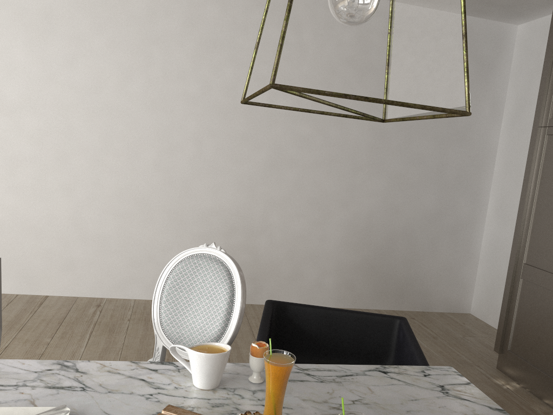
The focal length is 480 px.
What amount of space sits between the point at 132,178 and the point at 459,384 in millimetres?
2612

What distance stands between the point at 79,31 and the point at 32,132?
0.74 metres

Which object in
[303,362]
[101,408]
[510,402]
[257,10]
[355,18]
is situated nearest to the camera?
[355,18]

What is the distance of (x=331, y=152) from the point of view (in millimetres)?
3628

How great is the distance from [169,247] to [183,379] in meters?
2.33

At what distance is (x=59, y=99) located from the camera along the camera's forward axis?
126 inches

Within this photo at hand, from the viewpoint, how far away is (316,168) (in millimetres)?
3621

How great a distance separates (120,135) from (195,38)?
849 mm

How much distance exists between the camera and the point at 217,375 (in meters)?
1.18

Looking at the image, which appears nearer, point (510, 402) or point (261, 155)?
point (510, 402)

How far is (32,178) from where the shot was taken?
3.23 m

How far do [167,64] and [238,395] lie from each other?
2.66m

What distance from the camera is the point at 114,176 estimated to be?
3334 millimetres

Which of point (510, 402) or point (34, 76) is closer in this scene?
point (510, 402)

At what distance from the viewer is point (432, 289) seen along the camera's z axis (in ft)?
13.0

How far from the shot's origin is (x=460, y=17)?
722 mm

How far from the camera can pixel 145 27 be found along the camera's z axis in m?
3.24

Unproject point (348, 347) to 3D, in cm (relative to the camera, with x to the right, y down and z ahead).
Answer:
(28, 55, 188)

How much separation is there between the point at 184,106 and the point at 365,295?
2027 mm

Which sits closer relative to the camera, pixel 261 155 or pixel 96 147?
pixel 96 147

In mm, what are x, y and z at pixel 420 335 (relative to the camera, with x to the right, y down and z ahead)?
(1028, 909, 3408)

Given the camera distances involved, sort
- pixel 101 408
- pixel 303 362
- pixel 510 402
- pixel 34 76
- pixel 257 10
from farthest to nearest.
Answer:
pixel 257 10 > pixel 34 76 > pixel 510 402 > pixel 303 362 > pixel 101 408

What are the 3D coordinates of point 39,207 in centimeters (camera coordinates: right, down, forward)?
(-162, 0, 326)
